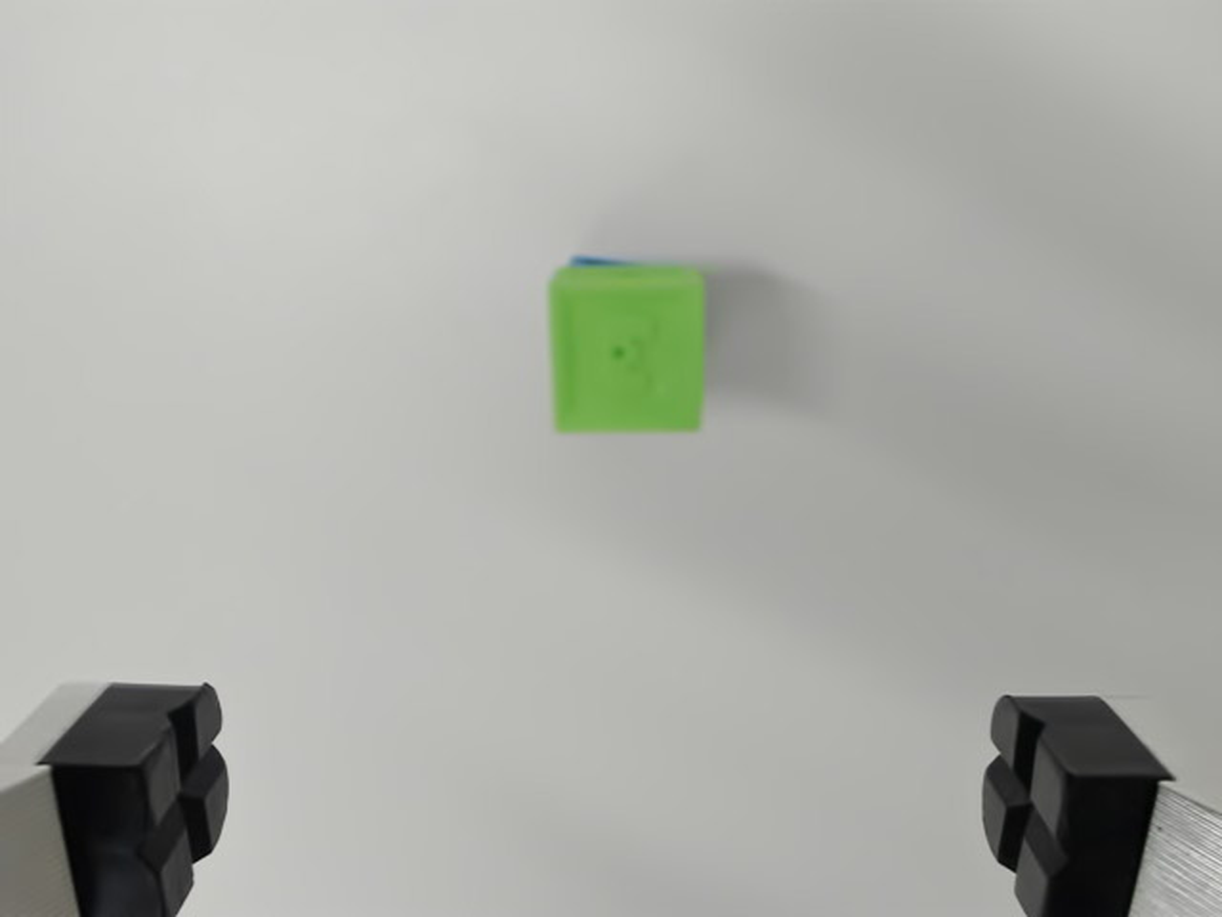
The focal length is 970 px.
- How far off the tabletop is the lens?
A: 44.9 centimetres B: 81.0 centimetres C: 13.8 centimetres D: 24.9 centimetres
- A
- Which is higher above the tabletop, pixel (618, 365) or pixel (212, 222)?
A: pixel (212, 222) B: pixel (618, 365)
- B
